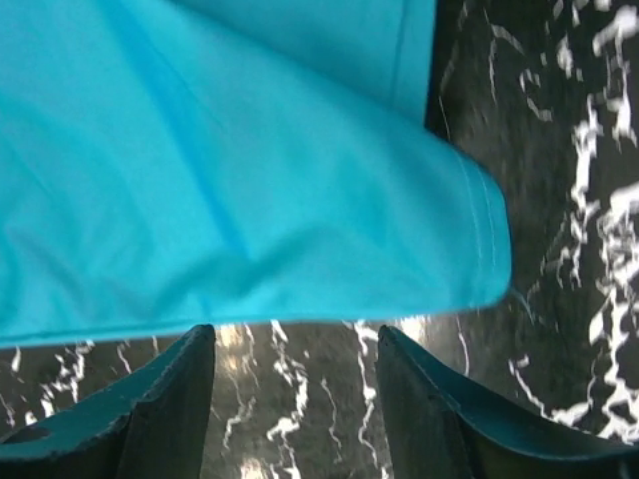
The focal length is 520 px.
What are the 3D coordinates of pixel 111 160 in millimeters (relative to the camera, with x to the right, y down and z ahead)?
(-111, -42, 275)

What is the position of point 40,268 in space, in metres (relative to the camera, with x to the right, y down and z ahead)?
(-0.163, 0.017, 0.297)

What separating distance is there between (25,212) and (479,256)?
0.25 meters

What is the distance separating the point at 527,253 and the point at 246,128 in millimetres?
153

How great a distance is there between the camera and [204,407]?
13.1 centimetres

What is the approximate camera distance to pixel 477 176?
0.789ft

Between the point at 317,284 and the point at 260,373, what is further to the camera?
the point at 260,373

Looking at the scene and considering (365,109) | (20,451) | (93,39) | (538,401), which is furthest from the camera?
(538,401)

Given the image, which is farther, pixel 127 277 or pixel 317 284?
pixel 127 277

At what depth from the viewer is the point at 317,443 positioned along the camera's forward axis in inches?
12.34

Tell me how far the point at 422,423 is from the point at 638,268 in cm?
21.9

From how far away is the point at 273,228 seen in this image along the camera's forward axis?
0.27 m

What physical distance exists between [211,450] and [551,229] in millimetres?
240

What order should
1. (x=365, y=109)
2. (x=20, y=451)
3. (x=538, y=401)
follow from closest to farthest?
(x=20, y=451) → (x=365, y=109) → (x=538, y=401)

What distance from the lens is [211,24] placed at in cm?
24.5

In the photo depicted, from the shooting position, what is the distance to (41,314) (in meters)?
0.30

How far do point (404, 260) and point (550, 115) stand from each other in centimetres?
9.5

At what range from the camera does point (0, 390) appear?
1.091ft

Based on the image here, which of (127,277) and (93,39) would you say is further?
(127,277)

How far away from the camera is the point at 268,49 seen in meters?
0.24

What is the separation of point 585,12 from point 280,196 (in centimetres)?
15.8

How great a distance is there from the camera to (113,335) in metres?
0.30

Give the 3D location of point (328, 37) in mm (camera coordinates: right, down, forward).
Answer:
(4, -93, 247)
